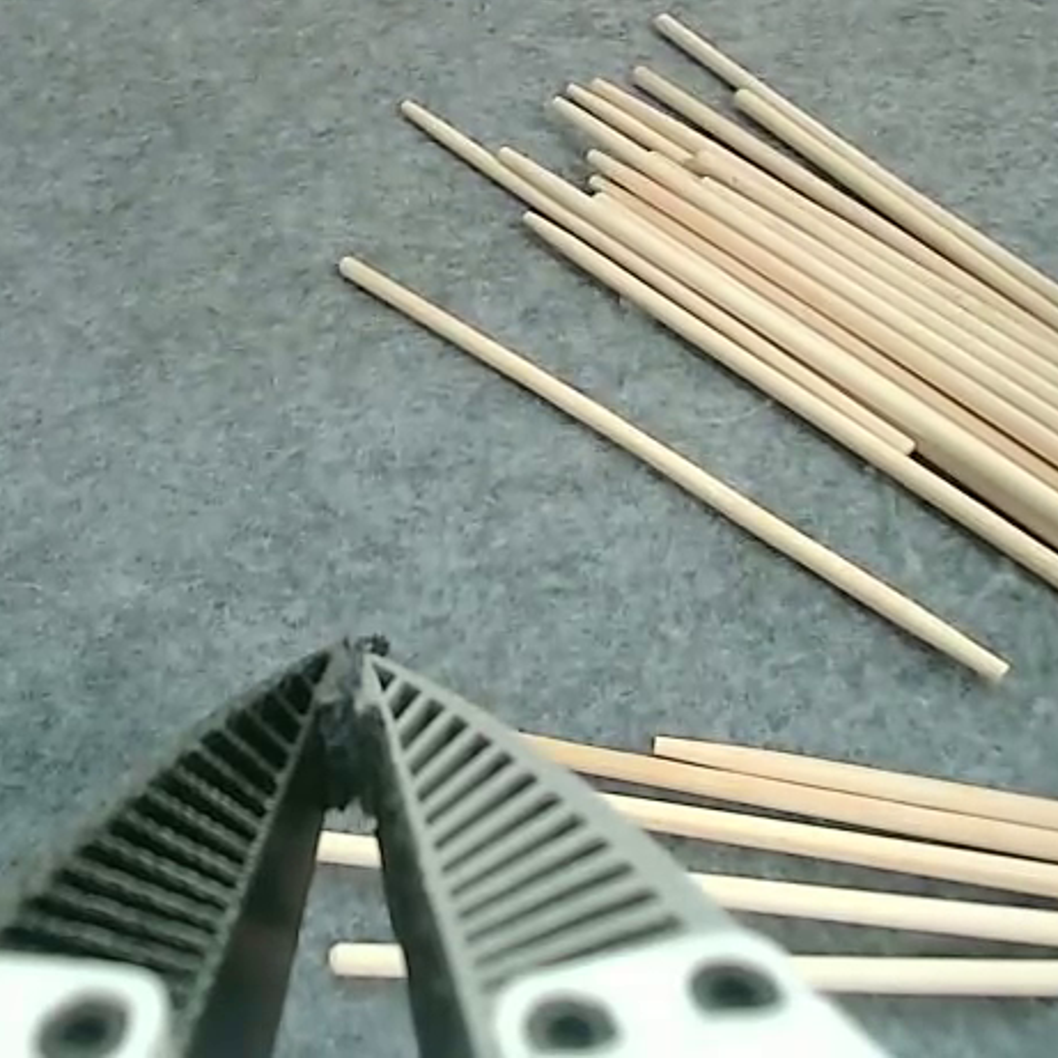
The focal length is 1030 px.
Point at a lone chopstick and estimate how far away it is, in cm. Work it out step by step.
Position in the image: (666, 469)
Edges: (342, 260), (1003, 675)
Apparent span = √((1003 − 342)² + (675 − 260)²) = 780 px
Physical span ≈ 19.5 cm
Depth = focal length × physical span / apparent span = 1030 × 19.5 / 780 = 25.8 cm
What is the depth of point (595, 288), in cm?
29.0
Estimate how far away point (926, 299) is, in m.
0.268
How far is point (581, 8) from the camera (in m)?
0.374
